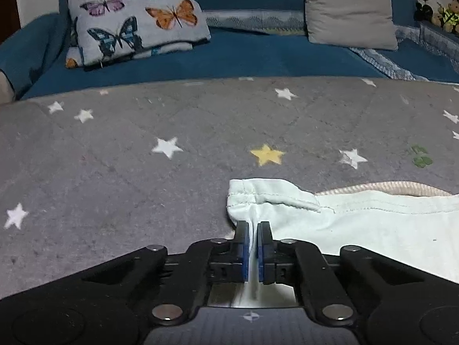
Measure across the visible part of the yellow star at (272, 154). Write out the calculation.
True span ≈ 2.5 cm
Endpoints: (254, 156), (284, 153)
Apparent span = √((284 − 254)² + (156 − 153)²) = 30 px
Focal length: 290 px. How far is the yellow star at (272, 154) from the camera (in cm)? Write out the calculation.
Depth = focal length × true span / apparent span = 290 × 2.5 / 30 = 24.2 cm
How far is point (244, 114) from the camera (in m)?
0.281
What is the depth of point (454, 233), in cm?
18.4
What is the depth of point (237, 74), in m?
1.085
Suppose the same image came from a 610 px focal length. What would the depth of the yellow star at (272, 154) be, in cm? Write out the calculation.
Depth = focal length × true span / apparent span = 610 × 2.5 / 30 = 50.8 cm
